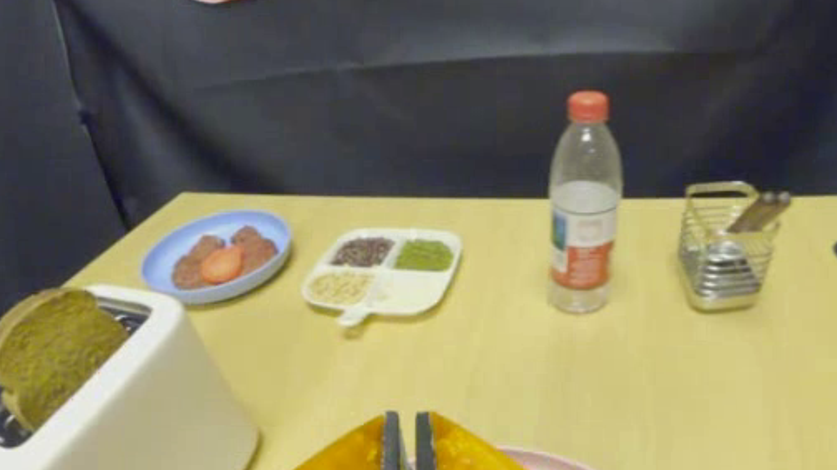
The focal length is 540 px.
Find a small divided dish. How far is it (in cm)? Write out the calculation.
Position in the image: (361, 286)
Endpoints: (309, 274), (454, 274)
Span in the image = 454 - 309 = 145 px
True span: about 16.3 cm
Distance = focal length * true span / span in the image = 540 * 16.3 / 145 = 60.7 cm
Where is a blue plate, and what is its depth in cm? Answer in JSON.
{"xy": [228, 220], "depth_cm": 71.3}
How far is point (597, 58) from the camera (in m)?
0.737
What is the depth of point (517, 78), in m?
0.776
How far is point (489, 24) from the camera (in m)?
0.758
